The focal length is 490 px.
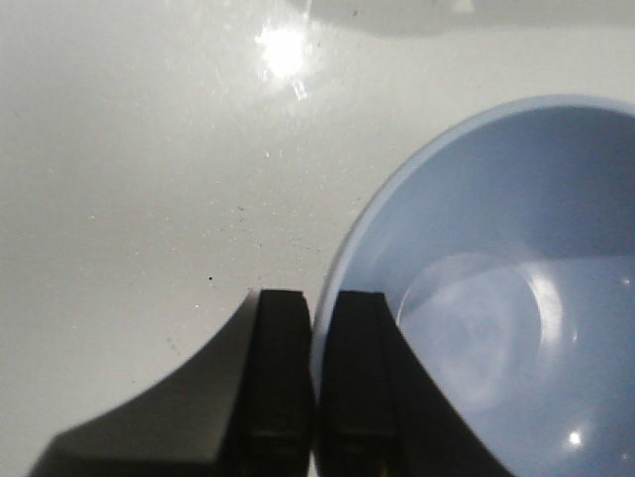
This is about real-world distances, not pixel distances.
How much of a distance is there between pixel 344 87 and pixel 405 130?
0.124ft

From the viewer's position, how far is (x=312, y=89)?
0.816 feet

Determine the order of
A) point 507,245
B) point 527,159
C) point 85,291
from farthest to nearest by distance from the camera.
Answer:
point 85,291 > point 507,245 > point 527,159

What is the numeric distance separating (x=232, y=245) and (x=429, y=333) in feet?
0.369

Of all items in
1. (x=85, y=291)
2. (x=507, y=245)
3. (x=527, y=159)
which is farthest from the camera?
(x=85, y=291)

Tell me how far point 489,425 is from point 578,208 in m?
0.076

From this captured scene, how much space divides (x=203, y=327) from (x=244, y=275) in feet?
0.102

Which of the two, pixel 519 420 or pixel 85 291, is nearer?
pixel 519 420

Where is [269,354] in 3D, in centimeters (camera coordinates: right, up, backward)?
(-0.9, -2.6, -9.1)

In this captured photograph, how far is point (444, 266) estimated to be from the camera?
0.163 m

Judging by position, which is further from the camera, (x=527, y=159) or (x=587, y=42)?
(x=587, y=42)

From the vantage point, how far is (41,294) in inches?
9.30

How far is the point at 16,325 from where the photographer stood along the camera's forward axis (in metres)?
0.234

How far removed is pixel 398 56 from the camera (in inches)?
9.85

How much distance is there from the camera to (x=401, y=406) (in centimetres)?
7.8

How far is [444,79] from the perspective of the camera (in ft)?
0.816

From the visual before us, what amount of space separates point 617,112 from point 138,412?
0.435 feet

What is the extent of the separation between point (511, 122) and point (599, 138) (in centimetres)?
2.7

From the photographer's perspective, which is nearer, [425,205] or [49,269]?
[425,205]

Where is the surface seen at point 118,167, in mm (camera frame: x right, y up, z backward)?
(-100, 24, -245)

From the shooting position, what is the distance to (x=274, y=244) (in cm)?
23.9

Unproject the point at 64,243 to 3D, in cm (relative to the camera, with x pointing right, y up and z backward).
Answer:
(-12.4, -1.3, -23.9)

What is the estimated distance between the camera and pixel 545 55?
25.2 centimetres
